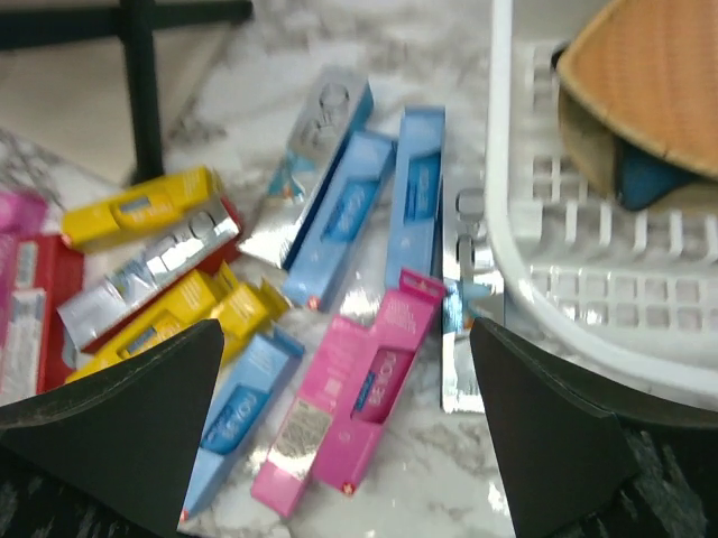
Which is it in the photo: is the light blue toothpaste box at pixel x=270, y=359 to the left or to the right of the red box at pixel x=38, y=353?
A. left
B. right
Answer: B. right
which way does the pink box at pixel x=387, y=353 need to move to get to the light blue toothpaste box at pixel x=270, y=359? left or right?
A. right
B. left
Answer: B. left
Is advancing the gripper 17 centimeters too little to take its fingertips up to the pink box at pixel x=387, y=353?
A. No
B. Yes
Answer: A. No
